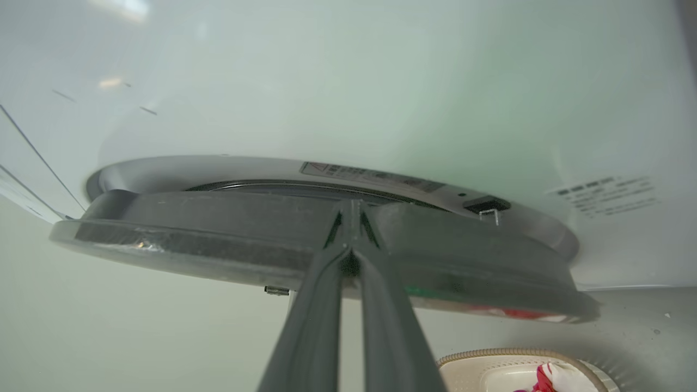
<question>So how far away from us is the surface at column 476, row 40 in this picture (centimetres)? Answer in JSON.</question>
<answer>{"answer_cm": 7.1}</answer>
<question>Report the point-to-point distance between the surface at column 543, row 128 and the surface at column 565, row 38. Measure in centimetres. Answer in JSON.</question>
<answer>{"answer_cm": 3.9}</answer>
<question>What's the range from the camera to the surface at column 557, row 134 (centimetres)? Answer in JSON.</question>
<answer>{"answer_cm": 10.3}</answer>
<question>what depth is the surface at column 513, row 136 at
Measure in centimetres. Answer in JSON.</question>
<answer>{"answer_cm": 10.4}</answer>
<question>The surface at column 543, row 128 and the surface at column 565, row 38: which is further from the camera? Answer in JSON.</question>
<answer>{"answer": "surface at column 543, row 128"}</answer>
<question>Are the camera and the surface at column 512, row 160 less than 5 cm apart? Answer in JSON.</question>
<answer>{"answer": false}</answer>
<question>Tell me the distance between the camera and the surface at column 595, row 152. Measure in centimetres. Answer in JSON.</question>
<answer>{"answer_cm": 11.1}</answer>
<question>How long would a straight line from the surface at column 476, row 40 to the surface at column 557, row 134 be (centimetres)? Answer in JSON.</question>
<answer>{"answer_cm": 6.0}</answer>
